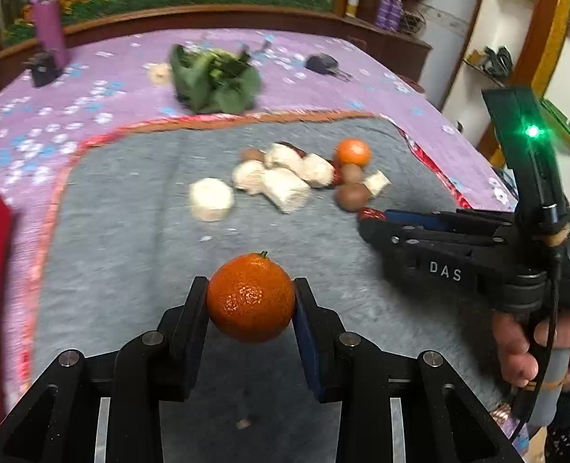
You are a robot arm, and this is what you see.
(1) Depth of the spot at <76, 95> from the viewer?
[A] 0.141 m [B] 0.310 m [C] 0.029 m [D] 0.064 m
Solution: B
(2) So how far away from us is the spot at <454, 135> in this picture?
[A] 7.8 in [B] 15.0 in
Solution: B
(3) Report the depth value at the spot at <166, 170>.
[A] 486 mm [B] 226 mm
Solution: B
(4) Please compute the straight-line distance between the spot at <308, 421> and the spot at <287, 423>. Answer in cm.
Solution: 1.2 cm.
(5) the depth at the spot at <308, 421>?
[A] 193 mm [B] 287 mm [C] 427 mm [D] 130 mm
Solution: D
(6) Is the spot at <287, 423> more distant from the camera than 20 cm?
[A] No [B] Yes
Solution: A
